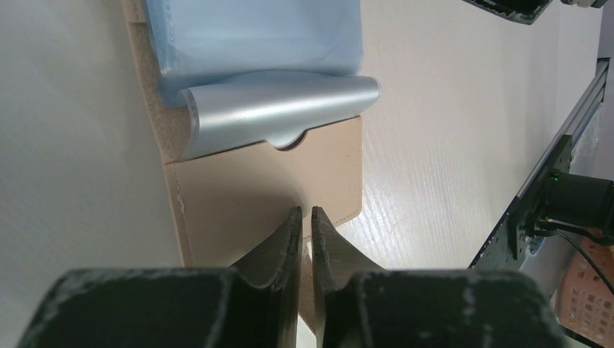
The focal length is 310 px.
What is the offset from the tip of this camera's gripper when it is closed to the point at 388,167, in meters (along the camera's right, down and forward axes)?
(0.052, -0.023, 0.049)

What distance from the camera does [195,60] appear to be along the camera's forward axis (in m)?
0.10

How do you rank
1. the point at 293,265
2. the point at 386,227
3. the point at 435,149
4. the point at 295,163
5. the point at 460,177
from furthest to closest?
the point at 460,177
the point at 435,149
the point at 386,227
the point at 295,163
the point at 293,265

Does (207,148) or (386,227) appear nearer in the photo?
(207,148)

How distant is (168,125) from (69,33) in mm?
36

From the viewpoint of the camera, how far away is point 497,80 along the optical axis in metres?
0.28

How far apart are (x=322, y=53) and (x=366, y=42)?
0.143 feet

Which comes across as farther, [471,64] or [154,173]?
[471,64]

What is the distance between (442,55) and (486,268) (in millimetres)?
255

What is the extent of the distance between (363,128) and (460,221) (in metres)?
0.17

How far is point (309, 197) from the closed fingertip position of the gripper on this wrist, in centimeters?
0.8

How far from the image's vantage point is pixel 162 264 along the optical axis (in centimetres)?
11.9

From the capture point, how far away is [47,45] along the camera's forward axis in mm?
87

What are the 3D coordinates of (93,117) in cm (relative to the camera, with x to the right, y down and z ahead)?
(-6.7, -1.8, 9.6)

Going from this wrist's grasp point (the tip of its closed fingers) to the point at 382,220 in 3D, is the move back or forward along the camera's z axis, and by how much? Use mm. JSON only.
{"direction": "forward", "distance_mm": 56}

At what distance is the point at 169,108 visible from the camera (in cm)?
10.5

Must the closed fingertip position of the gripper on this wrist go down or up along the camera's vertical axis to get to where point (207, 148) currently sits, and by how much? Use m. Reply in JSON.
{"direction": "up", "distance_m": 0.027}

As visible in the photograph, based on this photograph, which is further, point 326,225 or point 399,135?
point 399,135

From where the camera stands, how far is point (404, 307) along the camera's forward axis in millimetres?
31

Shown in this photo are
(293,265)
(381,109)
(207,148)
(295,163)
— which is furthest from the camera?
(381,109)

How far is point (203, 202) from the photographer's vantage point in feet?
0.39

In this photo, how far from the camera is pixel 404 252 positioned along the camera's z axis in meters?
0.23

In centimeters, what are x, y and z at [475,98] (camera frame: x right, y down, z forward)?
(13.8, -6.3, 25.6)

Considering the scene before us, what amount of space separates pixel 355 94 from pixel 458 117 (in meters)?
0.14

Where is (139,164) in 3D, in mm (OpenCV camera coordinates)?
(-59, -4, 107)

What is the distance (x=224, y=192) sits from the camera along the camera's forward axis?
0.12 meters

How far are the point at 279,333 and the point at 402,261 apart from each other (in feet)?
0.62
